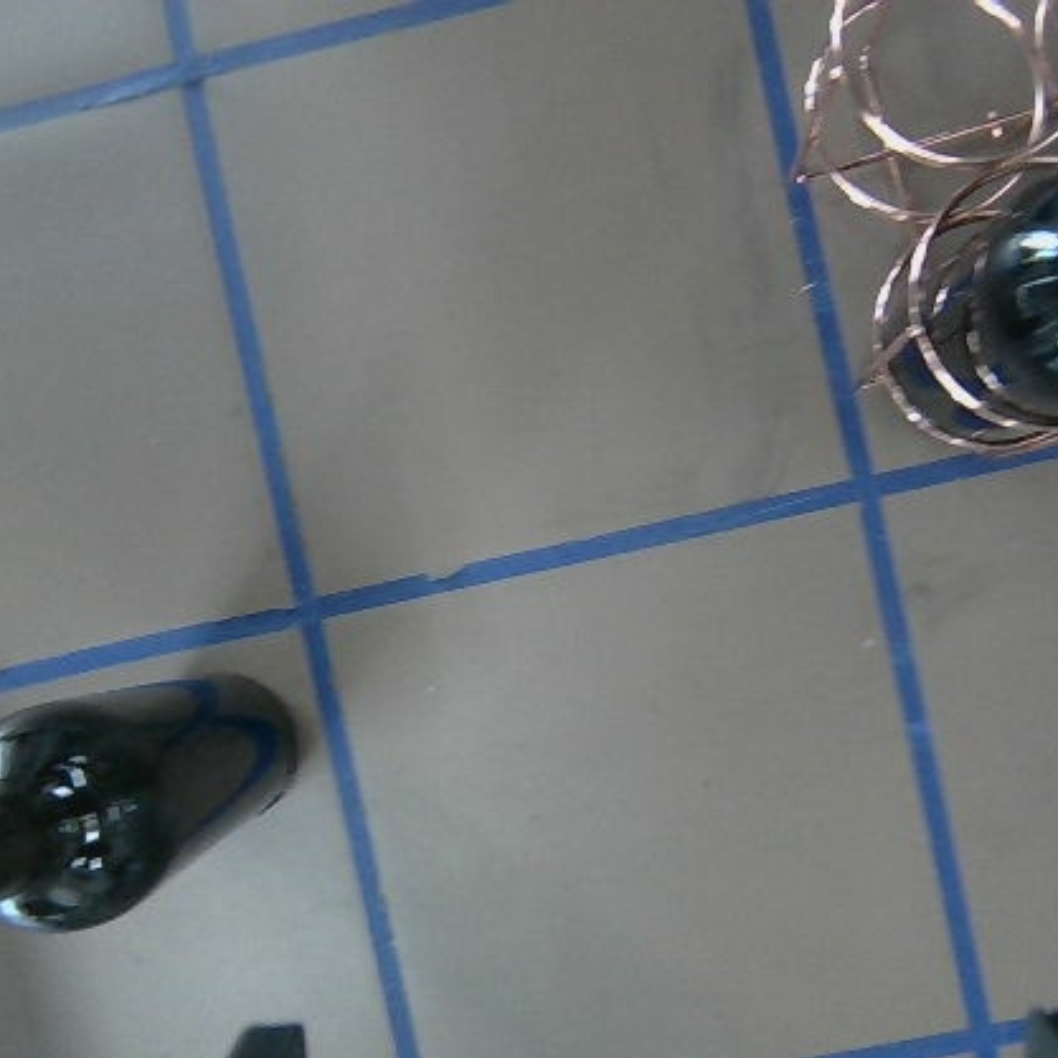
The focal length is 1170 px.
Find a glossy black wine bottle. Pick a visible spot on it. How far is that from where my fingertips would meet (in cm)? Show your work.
Where the fingertips would meet: pixel (660, 1042), depth ≈ 16.0 cm
Glossy black wine bottle: pixel (90, 797), depth ≈ 34.0 cm
Ahead = object depth − fingertip depth = 34.0 − 16.0 = 18.0 cm
Right of the fingertips ≈ -15.3 cm
Down from the fingertips ≈ -0.3 cm
Straight-line distance = √(ahead² + right² + down²) = √(18.0² + (-15.3)² + (-0.3)²) = 23.6 cm
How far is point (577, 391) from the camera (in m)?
0.499
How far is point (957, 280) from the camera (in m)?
0.389
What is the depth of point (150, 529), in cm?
51.2
